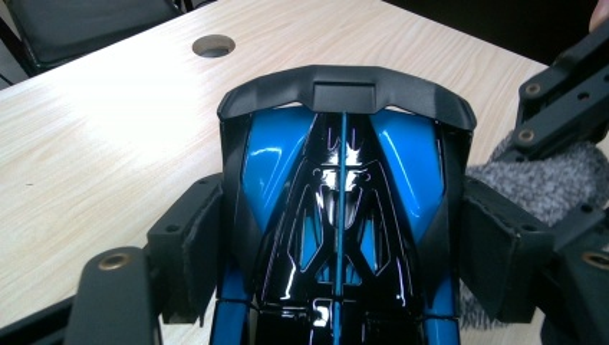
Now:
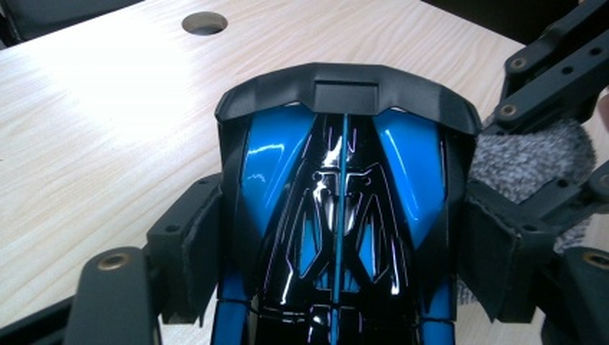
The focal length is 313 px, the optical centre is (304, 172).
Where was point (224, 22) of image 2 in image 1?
[232, 43]
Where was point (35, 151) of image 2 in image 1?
[61, 175]
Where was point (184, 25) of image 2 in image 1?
[194, 48]
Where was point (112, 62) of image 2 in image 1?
[129, 87]
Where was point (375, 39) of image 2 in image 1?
[376, 55]
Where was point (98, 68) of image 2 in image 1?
[116, 93]
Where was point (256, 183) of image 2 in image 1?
moved
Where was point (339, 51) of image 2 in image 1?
hidden
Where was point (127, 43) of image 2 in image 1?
[141, 68]
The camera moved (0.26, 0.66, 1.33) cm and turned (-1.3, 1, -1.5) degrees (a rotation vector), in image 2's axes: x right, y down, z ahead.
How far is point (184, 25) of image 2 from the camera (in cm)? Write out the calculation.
In image 1: (194, 48)
Lens distortion: small
Without the rotation = (194, 48) rotated by (1.3, -1, 1.5) degrees = (190, 36)
Disparity in y = 36 − 25 = 11 px
Pixels from centre = 36 − 172 = -136 px
Depth = (focal length × move down − pixels from centre × move ahead) / disparity = (313 × 0.66 − (-136) × 1.33) / 11 = (206.58 − (-180.88)) / 11 = 387.46 / 11 = 35.2 cm
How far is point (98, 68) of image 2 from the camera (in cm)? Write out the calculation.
In image 1: (116, 93)
Lens distortion: small
Without the rotation = (116, 93) rotated by (1.3, -1, 1.5) degrees = (110, 79)
Disparity in x = 110 − 98 = 12 px
Pixels from centre = 110 − 304 = -194 px
Depth = (focal length × move right − pixels from centre × move ahead) / disparity = (313 × 0.26 − (-194) × 1.33) / 12 = (81.38 − (-258.02)) / 12 = 339.4 / 12 = 28.3 cm
